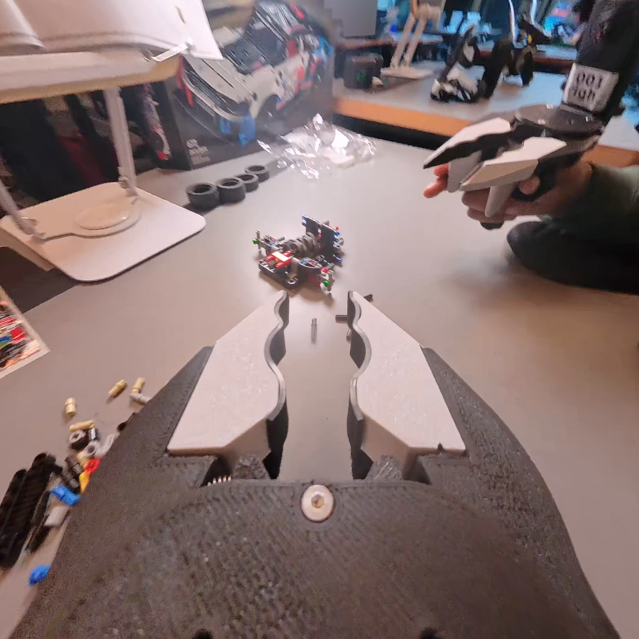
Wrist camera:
### Measure the white book stand at x=104, y=235 to the crumpled plastic bag at x=321, y=148, straight line. In cm, please. Format: JSON
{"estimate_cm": 42.4}

### Check whether the distance from the camera to the spot at x=467, y=437 is below 10 cm. Format: JSON
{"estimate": true}

### Is the white book stand at x=104, y=235 less than 21 cm from the camera? Format: JSON
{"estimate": false}

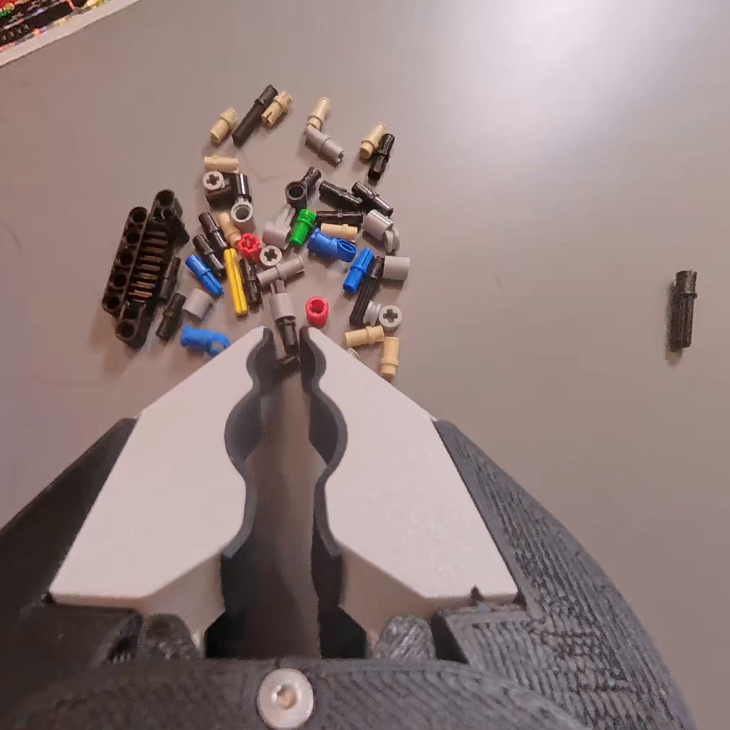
### Measure the lone black pin at x=683, y=310 to the spot at x=81, y=476, straight line. In cm, please. Format: JSON
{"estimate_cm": 17.2}

### Check whether the distance from the camera to the spot at x=558, y=80 is below 36 cm. Format: JSON
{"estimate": true}

### Is the spot at x=246, y=450 less than 4.2 cm from the camera? Format: JSON
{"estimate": false}

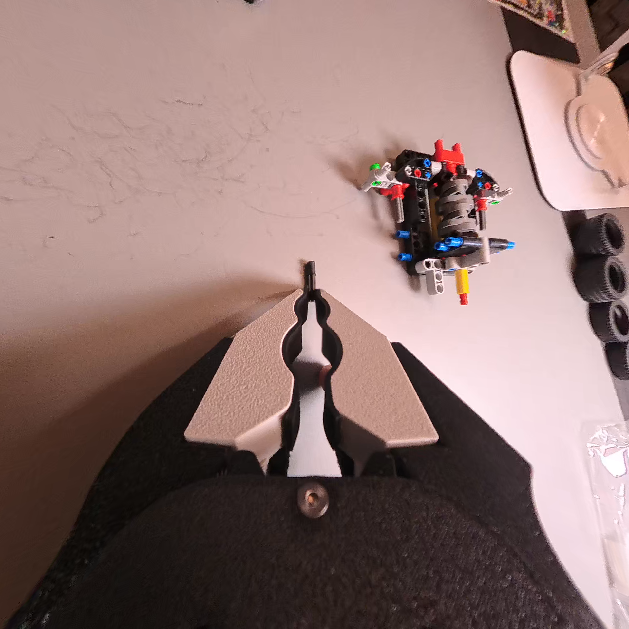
### Measure the small black pin at x=310, y=274 to the model at x=442, y=218, straight line. In cm, please. Format: JSON
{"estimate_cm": 10.5}

### Check whether the distance from the camera to the model at x=442, y=218 is below 8 cm. Format: JSON
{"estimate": false}

### Is the small black pin at x=310, y=274 less than 7.2 cm from the camera? Format: JSON
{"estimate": false}

